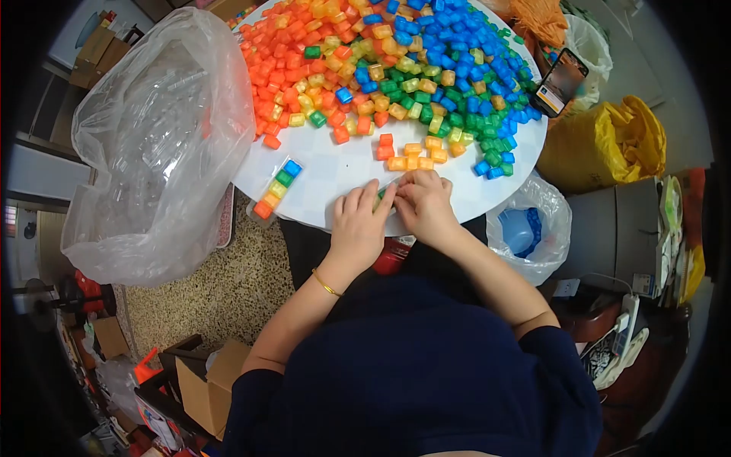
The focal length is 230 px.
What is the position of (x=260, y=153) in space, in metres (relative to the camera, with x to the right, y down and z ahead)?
(-0.186, -0.125, 0.377)

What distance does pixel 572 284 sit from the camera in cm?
64.2

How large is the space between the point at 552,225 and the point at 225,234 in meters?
0.924

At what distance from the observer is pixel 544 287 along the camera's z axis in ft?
2.386

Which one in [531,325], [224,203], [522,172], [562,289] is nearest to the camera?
[531,325]

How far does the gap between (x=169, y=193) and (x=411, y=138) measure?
463 mm

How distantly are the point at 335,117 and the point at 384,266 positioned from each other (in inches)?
14.04

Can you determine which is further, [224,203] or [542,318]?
[224,203]

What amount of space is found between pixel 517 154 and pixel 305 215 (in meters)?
0.410

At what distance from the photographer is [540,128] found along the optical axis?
1.239 feet

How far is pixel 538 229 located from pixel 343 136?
865 mm

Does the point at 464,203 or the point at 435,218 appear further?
the point at 464,203

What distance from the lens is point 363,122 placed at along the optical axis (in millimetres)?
352

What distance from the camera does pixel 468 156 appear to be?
1.230 ft

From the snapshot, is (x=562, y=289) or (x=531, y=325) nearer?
(x=531, y=325)

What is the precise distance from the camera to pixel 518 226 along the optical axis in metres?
0.708

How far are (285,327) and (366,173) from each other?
263mm

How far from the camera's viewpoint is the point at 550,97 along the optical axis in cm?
31.8

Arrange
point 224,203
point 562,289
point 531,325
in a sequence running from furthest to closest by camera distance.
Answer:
point 562,289
point 224,203
point 531,325

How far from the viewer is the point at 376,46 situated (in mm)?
287

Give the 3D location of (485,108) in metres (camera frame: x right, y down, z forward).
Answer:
(0.211, -0.200, 0.333)

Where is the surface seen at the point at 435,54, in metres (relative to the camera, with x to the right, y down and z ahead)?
(0.113, -0.269, 0.288)

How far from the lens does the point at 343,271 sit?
1.019ft
